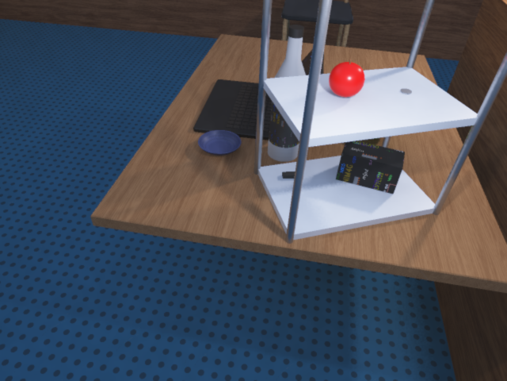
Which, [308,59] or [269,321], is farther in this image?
[269,321]

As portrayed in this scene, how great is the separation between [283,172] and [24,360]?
3.190 ft

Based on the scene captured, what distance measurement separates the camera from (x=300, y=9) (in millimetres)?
2454

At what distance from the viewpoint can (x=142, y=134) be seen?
2.112 metres

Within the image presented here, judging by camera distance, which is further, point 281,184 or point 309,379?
point 309,379

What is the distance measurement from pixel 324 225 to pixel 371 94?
0.855ft

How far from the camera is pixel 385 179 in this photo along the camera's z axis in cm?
81.5

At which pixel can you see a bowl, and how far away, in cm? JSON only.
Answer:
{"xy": [219, 142], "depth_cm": 97.5}

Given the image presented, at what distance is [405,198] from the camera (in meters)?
0.823

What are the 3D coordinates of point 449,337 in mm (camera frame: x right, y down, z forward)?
(633, 474, 1246)

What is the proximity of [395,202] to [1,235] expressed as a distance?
148.2 centimetres

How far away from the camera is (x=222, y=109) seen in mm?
1089

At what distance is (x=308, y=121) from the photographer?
560 mm

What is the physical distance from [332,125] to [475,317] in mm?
837

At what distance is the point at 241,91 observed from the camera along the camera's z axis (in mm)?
1174

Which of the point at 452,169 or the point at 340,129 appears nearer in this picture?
the point at 340,129

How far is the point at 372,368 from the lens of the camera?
1.179m

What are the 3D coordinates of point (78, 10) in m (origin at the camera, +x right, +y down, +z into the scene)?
(-1.491, -1.532, 3.296)
